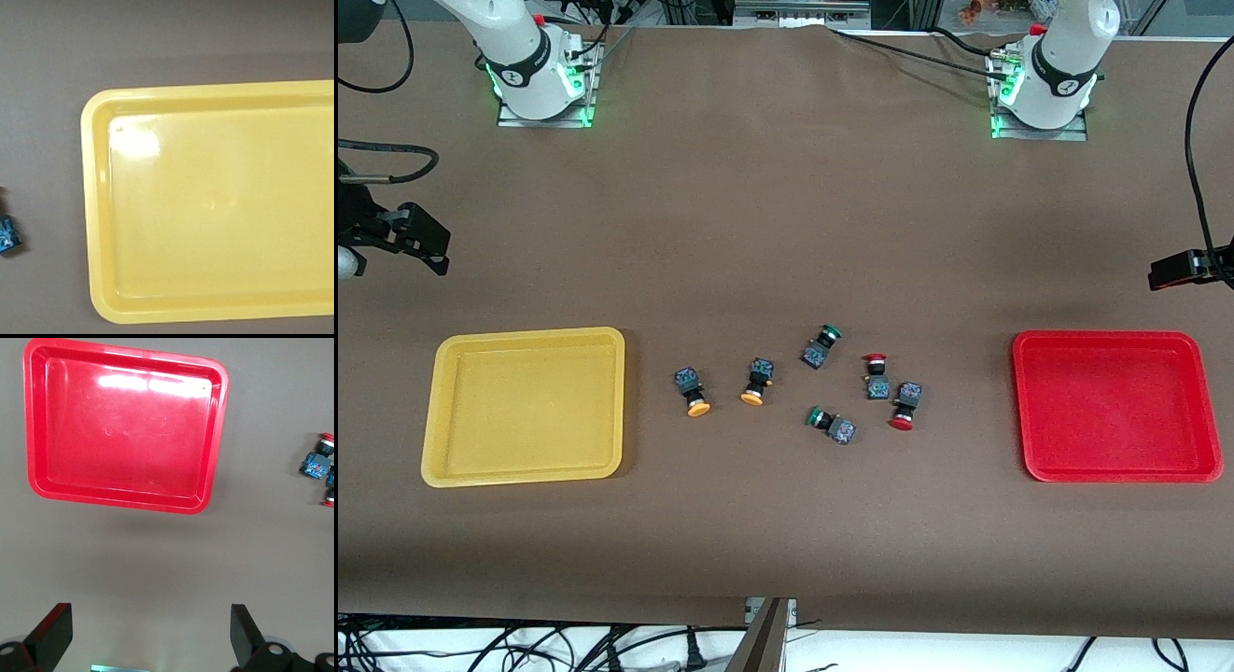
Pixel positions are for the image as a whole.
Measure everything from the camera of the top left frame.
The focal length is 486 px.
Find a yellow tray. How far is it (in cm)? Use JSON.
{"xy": [228, 203], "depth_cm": 57.5}
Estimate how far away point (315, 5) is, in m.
0.565
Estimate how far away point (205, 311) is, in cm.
55.8
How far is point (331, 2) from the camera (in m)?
0.565
